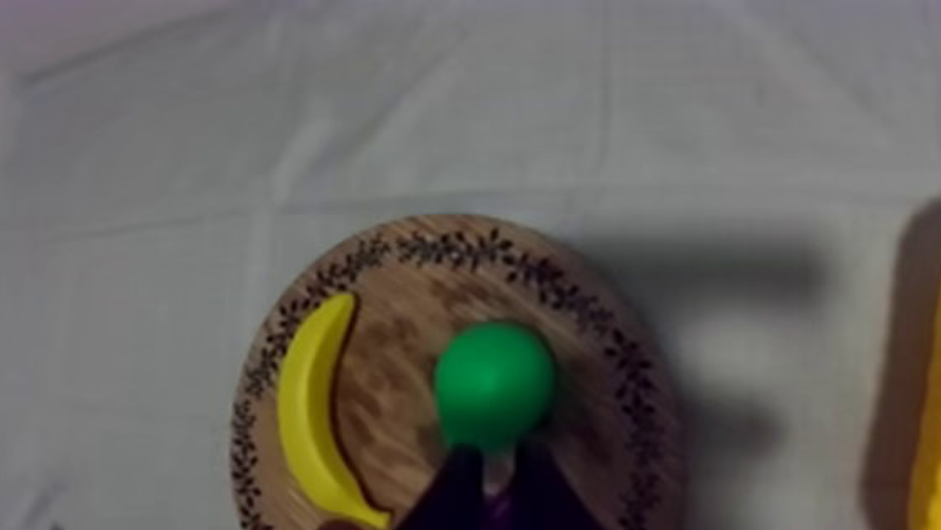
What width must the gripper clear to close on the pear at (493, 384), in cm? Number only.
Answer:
6.4
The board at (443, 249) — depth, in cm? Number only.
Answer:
39.8
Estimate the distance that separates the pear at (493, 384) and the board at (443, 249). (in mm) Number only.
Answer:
108
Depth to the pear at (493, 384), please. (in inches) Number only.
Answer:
13.0
